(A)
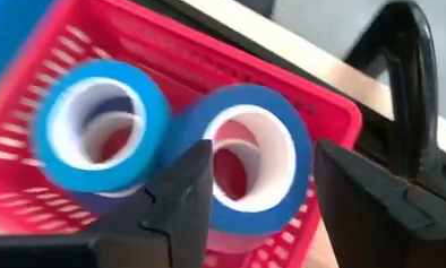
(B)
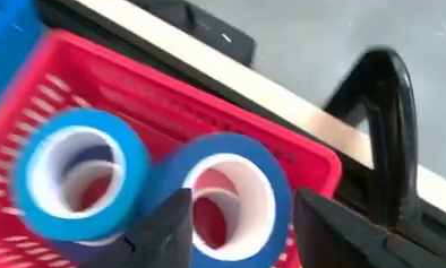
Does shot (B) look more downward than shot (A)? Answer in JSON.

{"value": "no"}

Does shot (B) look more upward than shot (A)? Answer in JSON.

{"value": "yes"}

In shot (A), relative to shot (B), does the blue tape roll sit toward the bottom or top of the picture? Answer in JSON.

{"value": "top"}

